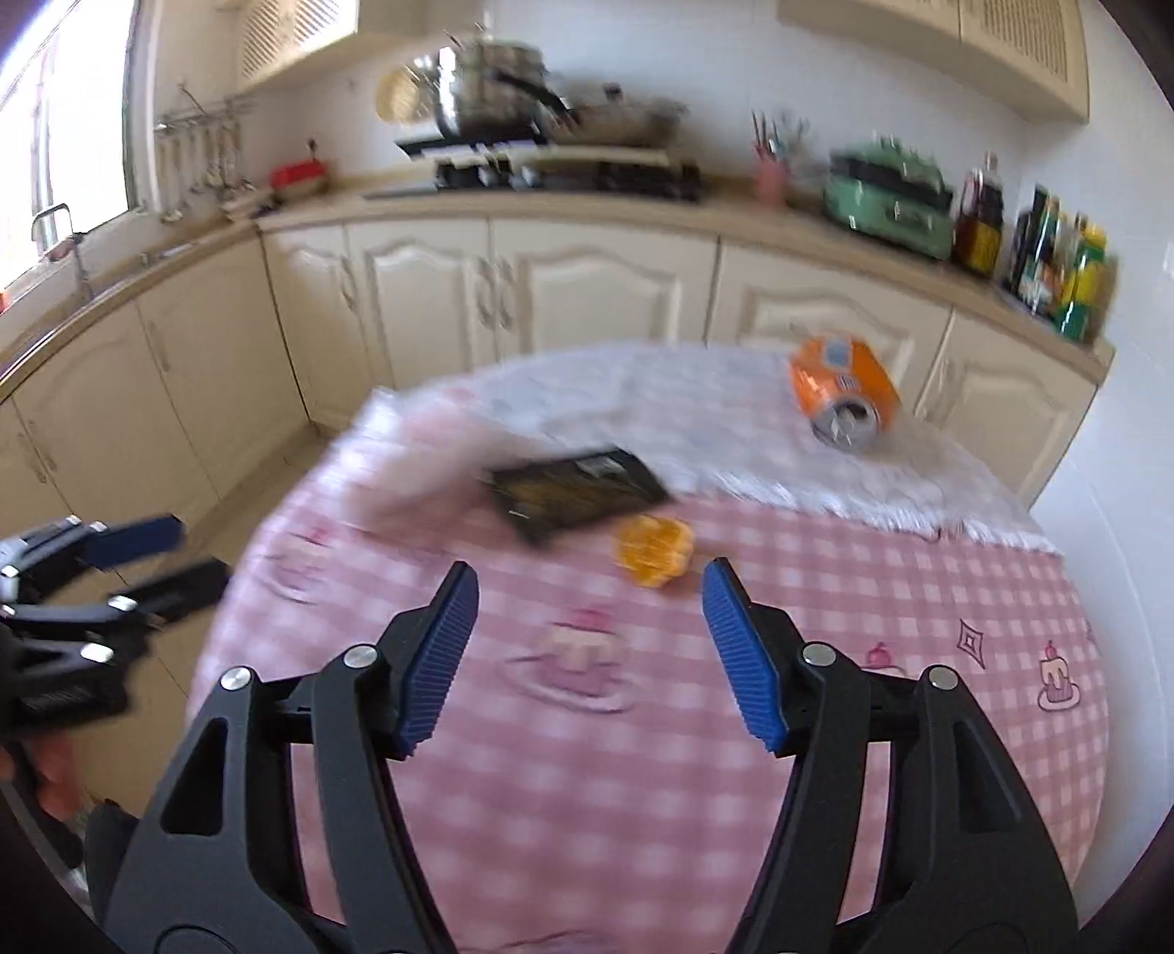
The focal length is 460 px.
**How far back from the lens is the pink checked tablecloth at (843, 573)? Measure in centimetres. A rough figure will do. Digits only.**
22

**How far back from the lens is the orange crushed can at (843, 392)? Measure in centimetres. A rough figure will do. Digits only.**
27

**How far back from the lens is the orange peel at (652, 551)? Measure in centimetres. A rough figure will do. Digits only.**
22

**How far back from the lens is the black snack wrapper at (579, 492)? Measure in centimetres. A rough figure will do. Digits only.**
25

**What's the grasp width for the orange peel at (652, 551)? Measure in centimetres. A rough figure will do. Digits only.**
4

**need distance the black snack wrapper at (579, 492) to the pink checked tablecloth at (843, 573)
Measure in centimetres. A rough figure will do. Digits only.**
16

